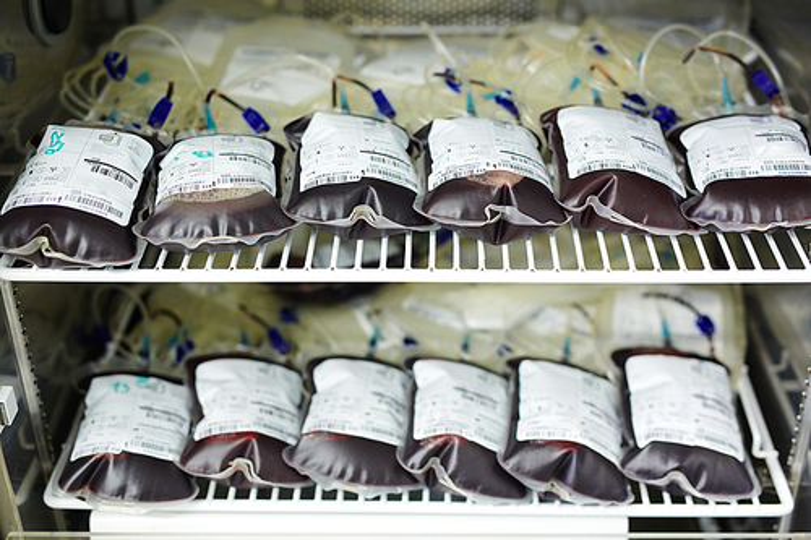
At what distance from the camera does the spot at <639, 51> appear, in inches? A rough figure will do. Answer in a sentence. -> Along the camera's viewing axis, the spot at <639, 51> is 49 in out.
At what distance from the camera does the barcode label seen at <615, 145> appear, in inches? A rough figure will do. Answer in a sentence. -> Along the camera's viewing axis, the barcode label seen at <615, 145> is 41 in out.
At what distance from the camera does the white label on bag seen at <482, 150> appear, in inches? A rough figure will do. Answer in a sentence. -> Along the camera's viewing axis, the white label on bag seen at <482, 150> is 41 in out.
